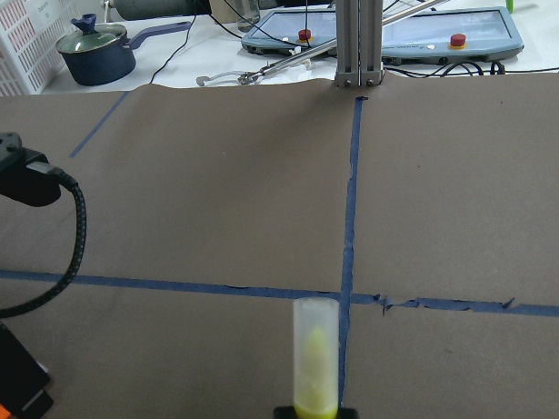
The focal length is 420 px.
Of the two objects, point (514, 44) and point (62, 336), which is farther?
point (514, 44)

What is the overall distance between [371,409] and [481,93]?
18.23 inches

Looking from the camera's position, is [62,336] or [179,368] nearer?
[179,368]

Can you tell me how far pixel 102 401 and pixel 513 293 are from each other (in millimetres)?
343

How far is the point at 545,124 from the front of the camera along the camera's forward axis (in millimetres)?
509

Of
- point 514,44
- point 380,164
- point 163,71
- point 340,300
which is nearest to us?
point 340,300

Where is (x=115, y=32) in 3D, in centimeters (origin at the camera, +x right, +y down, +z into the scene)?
(-40.0, -43.4, 102.5)

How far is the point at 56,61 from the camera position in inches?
42.78

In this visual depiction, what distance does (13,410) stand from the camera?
291 millimetres

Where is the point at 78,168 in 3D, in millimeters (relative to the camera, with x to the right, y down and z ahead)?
(-275, -56, 574)

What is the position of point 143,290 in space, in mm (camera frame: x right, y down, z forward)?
(-131, 78, 404)

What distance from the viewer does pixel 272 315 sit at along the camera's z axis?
364 mm

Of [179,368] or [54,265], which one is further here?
[54,265]

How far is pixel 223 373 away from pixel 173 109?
1.487ft

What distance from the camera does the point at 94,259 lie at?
0.443m

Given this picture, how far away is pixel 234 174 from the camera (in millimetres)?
519

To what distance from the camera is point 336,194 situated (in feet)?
1.530

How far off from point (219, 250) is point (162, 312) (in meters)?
0.083

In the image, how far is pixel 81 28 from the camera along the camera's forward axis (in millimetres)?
993

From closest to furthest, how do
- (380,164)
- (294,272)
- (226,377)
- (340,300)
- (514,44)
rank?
(226,377) < (340,300) < (294,272) < (380,164) < (514,44)

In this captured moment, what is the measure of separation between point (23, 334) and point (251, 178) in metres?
0.280

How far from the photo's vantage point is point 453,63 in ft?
2.782

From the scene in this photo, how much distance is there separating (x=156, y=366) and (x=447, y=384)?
0.737 feet
